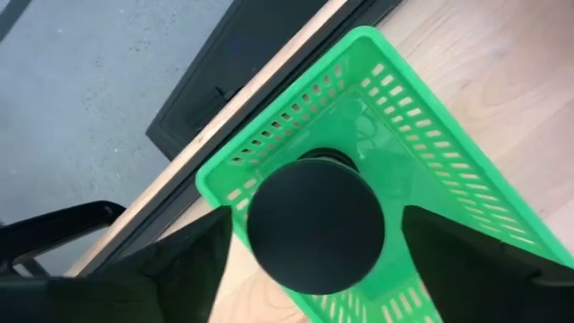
> From this vantage point, how far off is the dark round roll seen at 316,223?
[A] 9.7 centimeters [B] 5.1 centimeters
A
> Which one's further back, the spot at 293,227 or the spot at 41,130?
[A] the spot at 41,130 [B] the spot at 293,227
A
> Has the spot at 144,162 got more than 50 centimeters of space between it and the camera?
[A] No [B] Yes
B
> Is the spot at 135,63 nearer the camera than the spot at 526,76 is?
[A] No [B] Yes
A
> distance camera the spot at 482,45
[A] 3.9 centimeters [B] 1.9 centimeters [C] 8.3 centimeters [D] 17.4 centimeters
D
> Checking: how far is the spot at 421,57 from my camera right now?
[A] 9.8 centimeters [B] 17.7 centimeters [C] 32.1 centimeters
B
